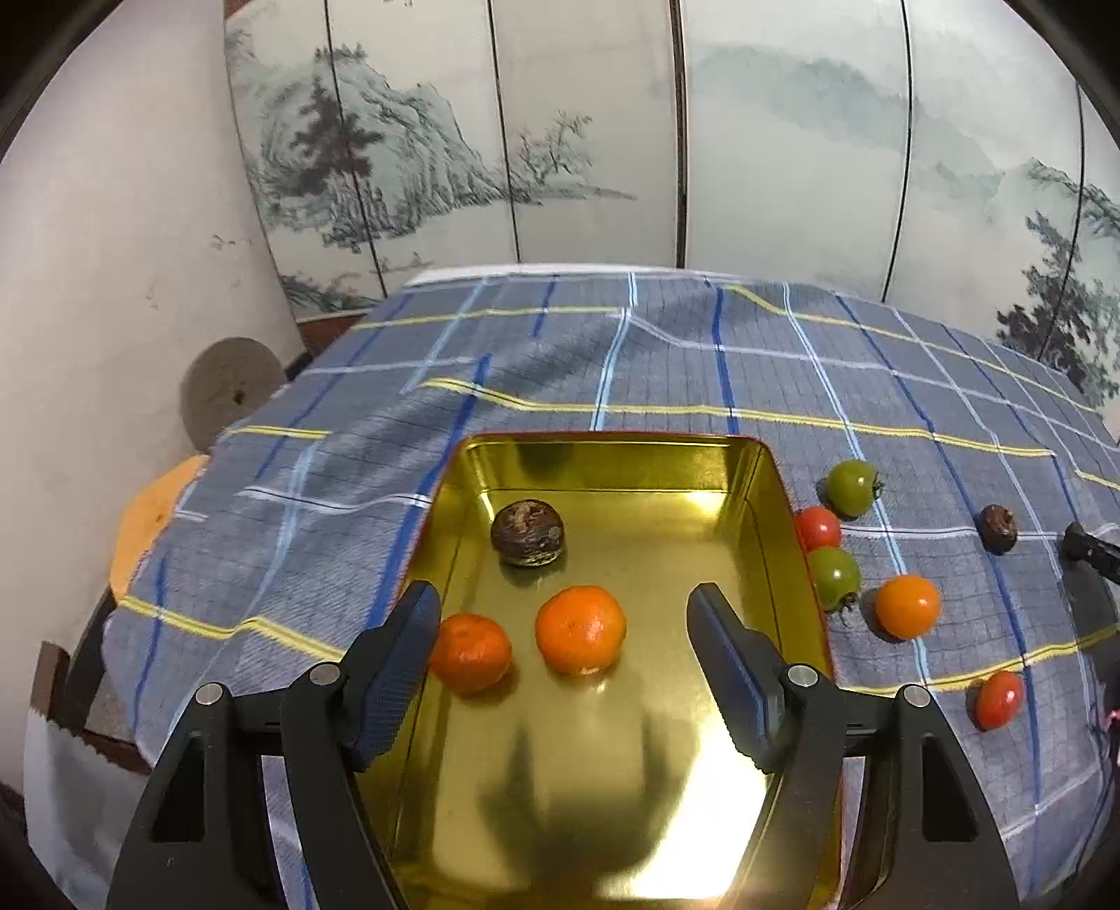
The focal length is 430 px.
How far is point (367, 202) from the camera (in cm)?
102.7
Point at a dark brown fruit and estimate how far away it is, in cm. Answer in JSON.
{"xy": [526, 532], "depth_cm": 21.8}
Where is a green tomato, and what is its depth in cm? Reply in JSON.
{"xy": [834, 570], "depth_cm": 17.7}
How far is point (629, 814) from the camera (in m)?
0.138
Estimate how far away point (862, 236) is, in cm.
64.3
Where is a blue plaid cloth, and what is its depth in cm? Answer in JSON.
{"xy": [281, 554], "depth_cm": 24.6}
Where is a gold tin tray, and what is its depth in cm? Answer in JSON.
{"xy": [546, 788], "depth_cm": 15.0}
